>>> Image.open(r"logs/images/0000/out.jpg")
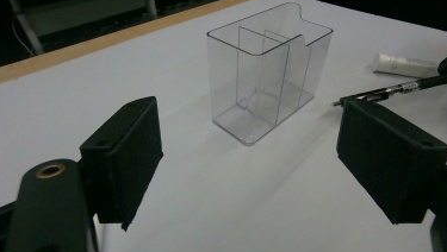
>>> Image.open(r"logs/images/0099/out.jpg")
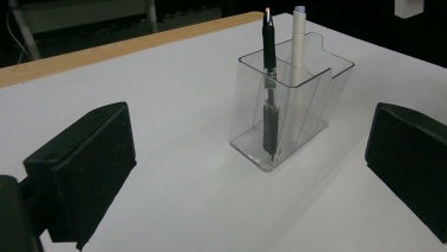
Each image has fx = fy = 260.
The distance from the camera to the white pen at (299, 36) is 26.4 centimeters.
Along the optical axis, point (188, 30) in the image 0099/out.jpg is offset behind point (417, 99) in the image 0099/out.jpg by 20.1 centimeters.
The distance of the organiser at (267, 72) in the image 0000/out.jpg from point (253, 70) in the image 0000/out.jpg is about 1.6 centimeters.
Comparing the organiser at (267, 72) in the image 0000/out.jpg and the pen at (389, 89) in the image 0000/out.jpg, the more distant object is the pen.
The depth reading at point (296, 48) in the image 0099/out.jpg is 26.9 centimeters.
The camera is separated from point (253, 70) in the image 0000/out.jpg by 20.6 centimeters.
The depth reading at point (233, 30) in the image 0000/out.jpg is 24.6 centimeters.
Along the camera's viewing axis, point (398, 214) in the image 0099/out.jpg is 23.4 centimeters out.
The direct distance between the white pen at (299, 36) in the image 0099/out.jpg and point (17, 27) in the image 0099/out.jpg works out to 180.2 centimeters.
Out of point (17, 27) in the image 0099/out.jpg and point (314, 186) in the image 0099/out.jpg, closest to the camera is point (314, 186) in the image 0099/out.jpg.
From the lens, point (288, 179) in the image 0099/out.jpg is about 25.9 centimeters away.
